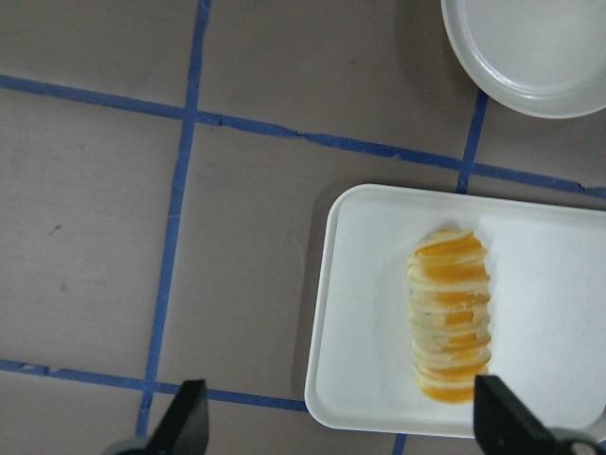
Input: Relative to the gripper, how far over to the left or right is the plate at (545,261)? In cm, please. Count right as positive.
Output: +19.9
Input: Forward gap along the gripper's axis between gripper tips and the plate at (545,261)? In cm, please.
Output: 23.2
